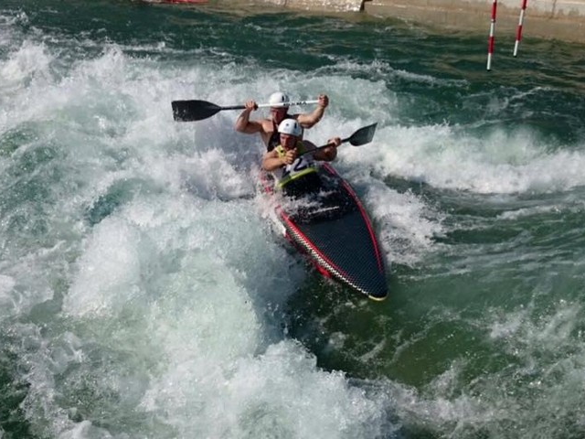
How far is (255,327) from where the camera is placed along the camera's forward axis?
5.20 metres

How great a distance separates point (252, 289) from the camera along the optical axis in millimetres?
5680

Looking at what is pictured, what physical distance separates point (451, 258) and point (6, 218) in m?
4.51

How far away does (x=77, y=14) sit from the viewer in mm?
14671

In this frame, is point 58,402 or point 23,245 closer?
point 58,402

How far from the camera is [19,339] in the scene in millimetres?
5135

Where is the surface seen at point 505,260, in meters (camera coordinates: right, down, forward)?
(1.92, 0.37, 5.99)

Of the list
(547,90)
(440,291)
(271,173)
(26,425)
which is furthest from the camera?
(547,90)

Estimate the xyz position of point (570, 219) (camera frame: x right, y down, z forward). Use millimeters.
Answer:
(2749, 5, 6549)

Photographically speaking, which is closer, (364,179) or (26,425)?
(26,425)

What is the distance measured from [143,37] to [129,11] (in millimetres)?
2255

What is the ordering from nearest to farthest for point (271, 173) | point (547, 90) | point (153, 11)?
1. point (271, 173)
2. point (547, 90)
3. point (153, 11)

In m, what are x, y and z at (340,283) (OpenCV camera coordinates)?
(0.42, 0.56, 5.83)

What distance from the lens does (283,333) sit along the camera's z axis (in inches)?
211

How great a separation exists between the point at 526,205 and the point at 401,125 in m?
2.55

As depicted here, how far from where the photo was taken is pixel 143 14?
14.7 metres

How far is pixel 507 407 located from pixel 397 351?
36.4 inches

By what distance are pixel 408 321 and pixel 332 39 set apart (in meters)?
8.73

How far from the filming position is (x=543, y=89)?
10.3 m

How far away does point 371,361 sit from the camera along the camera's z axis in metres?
5.02

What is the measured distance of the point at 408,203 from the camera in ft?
23.3

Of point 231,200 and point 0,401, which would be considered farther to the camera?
point 231,200

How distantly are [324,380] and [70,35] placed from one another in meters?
10.8
